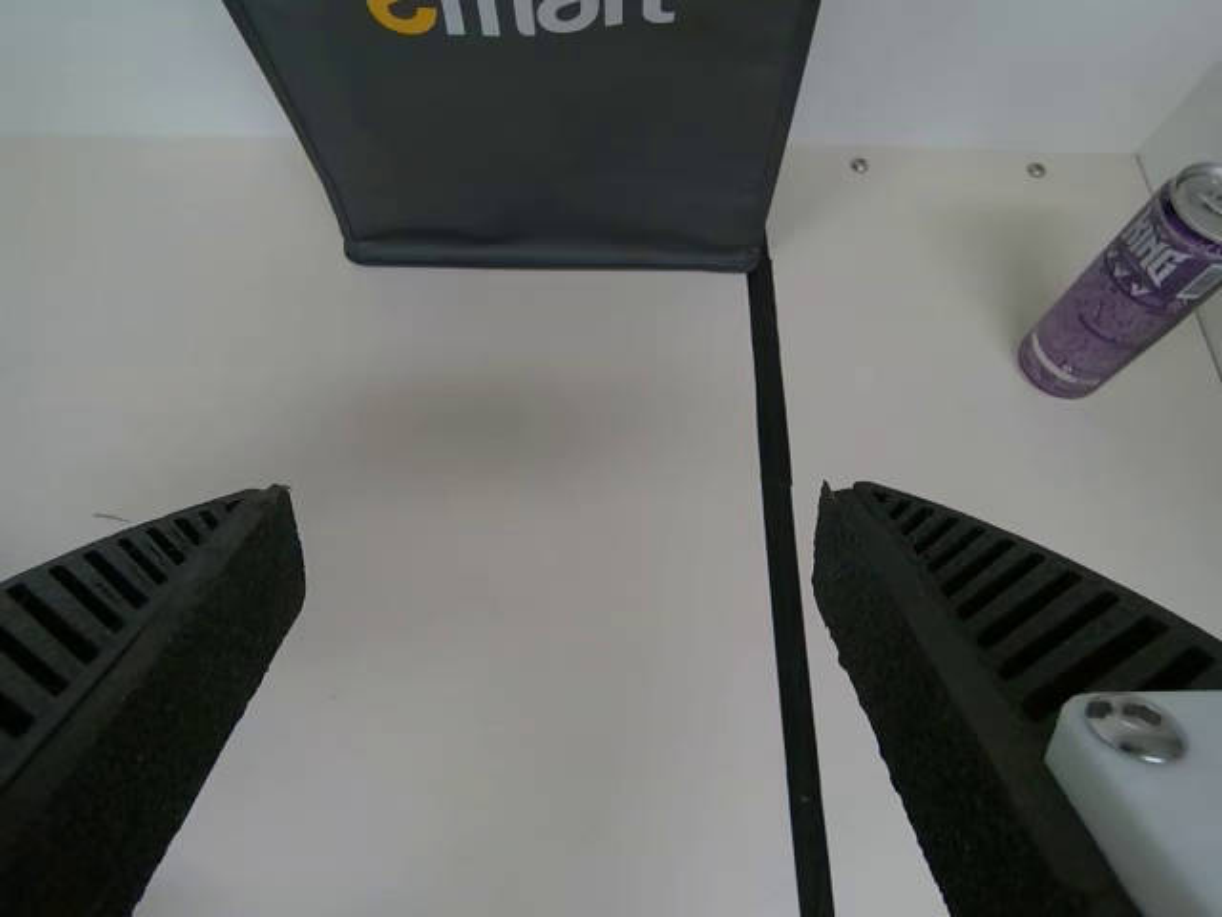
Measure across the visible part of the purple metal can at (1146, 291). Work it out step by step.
Real size ≈ 5.7 cm
Edges: (1102, 251), (1179, 321)
Apparent size = sqrt((1179 - 1102)^2 + (321 - 251)^2) = 104 px
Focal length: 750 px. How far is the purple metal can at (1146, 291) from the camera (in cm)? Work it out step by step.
Depth = focal length * real size / apparent size = 750 * 5.7 / 104 = 41.1 cm
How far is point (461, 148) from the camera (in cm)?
45.4
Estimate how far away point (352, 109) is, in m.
0.429
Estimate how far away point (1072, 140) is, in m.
0.587
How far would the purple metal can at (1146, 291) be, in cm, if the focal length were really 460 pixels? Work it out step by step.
Depth = focal length * real size / apparent size = 460 * 5.7 / 104 = 25.2 cm
